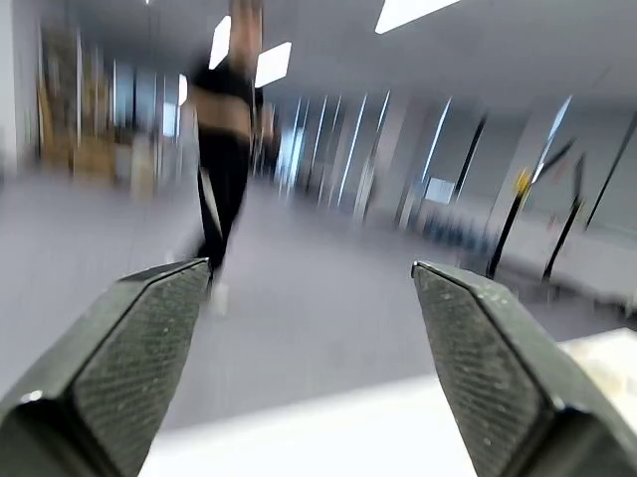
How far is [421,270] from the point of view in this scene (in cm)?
9.2

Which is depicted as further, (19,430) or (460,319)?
(460,319)

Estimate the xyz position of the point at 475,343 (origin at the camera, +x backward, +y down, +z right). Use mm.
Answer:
(-63, 19, 33)

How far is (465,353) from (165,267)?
0.077 meters

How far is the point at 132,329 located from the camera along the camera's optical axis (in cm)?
6.2

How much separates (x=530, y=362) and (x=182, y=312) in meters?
0.080

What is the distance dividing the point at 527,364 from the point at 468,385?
0.017 meters

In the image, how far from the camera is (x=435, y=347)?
3.23 inches

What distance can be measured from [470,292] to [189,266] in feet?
0.248

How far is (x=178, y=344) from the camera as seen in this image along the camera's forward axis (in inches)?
3.19

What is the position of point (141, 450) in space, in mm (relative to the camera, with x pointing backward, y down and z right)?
(-63, 41, -37)

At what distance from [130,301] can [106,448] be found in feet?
0.088

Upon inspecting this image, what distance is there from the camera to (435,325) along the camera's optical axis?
0.081 metres

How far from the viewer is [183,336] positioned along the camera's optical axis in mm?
84

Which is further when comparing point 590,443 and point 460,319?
point 460,319

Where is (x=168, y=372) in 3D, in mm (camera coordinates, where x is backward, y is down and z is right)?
(-75, 29, -37)

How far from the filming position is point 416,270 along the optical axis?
0.310 ft

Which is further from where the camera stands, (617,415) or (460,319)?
(460,319)

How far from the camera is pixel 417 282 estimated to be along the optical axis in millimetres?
94

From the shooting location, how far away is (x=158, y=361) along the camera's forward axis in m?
0.071
